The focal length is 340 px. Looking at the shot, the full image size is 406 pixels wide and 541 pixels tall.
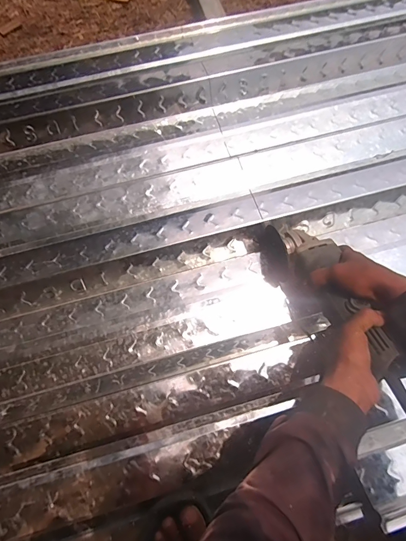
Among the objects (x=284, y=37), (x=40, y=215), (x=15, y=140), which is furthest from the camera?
(x=284, y=37)

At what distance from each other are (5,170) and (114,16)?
574mm

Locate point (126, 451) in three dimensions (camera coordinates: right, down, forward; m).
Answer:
(-0.105, 0.246, 0.473)

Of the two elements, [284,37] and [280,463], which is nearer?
[280,463]

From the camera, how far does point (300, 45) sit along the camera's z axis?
2.372 ft

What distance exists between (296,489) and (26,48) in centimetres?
108.8

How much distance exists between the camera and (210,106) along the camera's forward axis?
719mm

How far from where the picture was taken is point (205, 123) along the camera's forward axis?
27.64 inches

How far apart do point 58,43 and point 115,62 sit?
0.949ft

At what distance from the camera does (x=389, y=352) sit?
0.405 meters

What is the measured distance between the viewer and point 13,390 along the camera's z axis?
0.529 m

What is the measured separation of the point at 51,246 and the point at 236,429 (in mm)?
408

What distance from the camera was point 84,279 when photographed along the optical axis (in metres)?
0.566

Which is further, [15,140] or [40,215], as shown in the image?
[15,140]

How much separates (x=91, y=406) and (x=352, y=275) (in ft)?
1.283

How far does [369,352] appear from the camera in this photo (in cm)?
40.6

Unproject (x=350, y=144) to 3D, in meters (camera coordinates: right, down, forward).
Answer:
(0.275, -0.235, 0.643)

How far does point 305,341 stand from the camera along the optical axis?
1.685 feet

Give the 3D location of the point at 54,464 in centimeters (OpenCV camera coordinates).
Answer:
(-20.2, 26.3, 46.9)

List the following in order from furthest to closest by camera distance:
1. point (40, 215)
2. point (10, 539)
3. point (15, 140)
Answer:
point (15, 140) > point (40, 215) > point (10, 539)

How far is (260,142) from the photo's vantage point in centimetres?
68.3

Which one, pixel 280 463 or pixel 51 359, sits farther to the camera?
pixel 51 359

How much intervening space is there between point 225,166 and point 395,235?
1.075 ft
